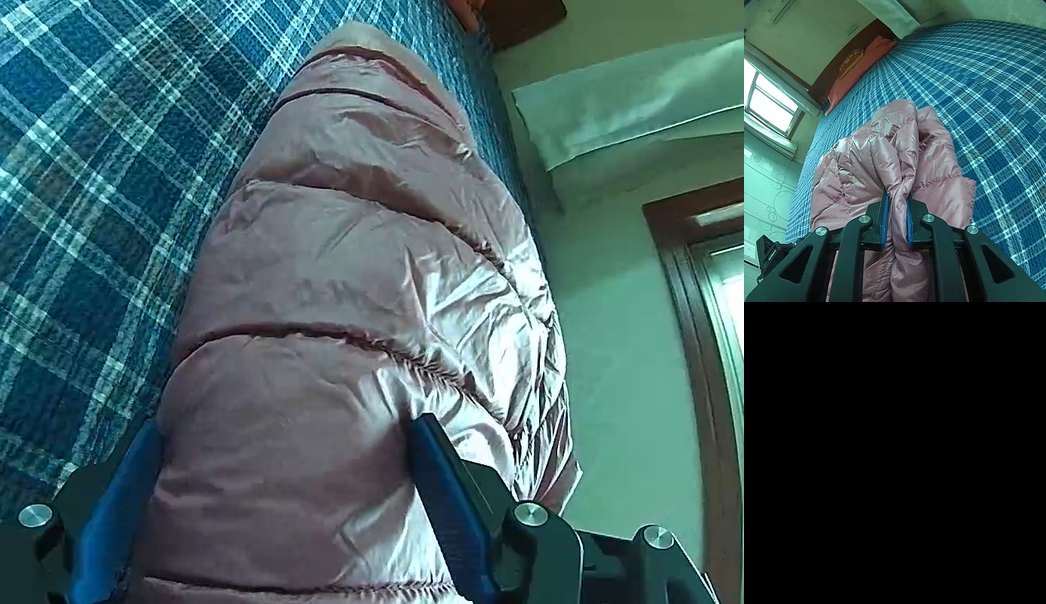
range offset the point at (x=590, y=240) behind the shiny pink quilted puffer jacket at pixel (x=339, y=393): 85.6 cm
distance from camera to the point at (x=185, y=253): 17.0 cm
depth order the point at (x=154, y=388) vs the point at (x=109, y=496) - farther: the point at (x=154, y=388)
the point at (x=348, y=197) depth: 15.0 cm
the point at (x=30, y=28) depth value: 11.5 cm
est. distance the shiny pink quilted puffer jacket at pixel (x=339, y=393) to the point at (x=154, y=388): 7.5 cm
